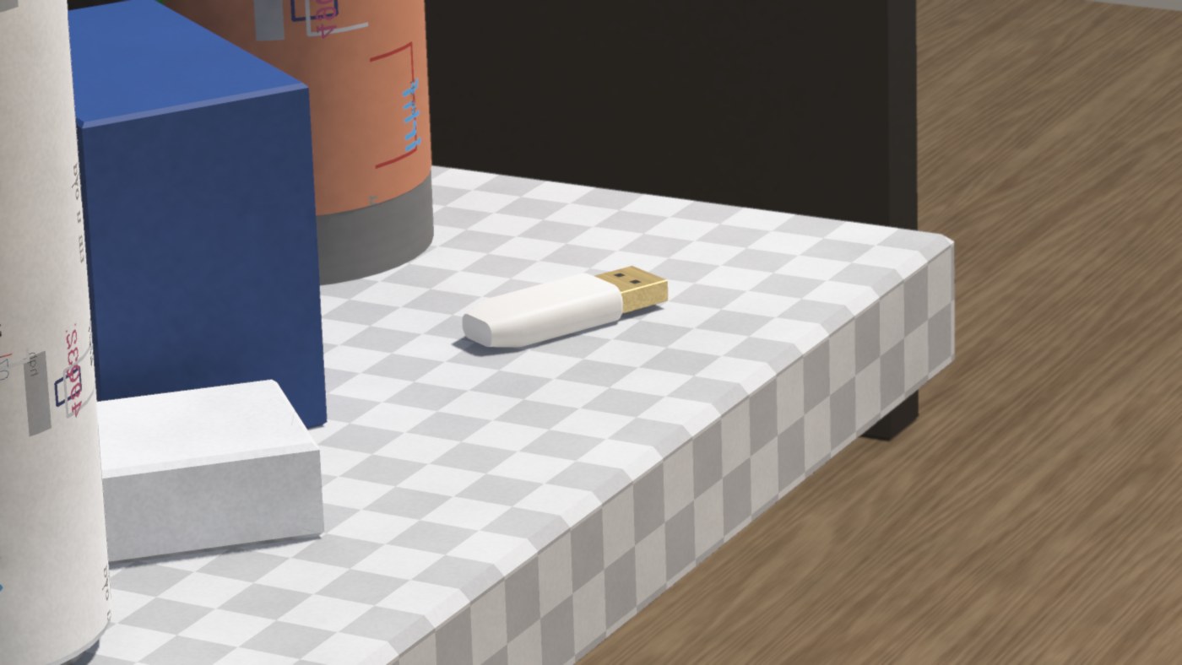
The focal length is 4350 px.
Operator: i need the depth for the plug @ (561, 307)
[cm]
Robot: 84.5cm
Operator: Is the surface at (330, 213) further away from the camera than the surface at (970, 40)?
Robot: no
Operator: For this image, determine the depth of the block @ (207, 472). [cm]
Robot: 74.6cm
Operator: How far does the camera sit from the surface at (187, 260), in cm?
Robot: 78.3cm
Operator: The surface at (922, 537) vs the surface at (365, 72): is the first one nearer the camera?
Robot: no
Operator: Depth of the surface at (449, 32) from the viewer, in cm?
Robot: 308.5cm
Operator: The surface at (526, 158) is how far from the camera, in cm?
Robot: 308.8cm
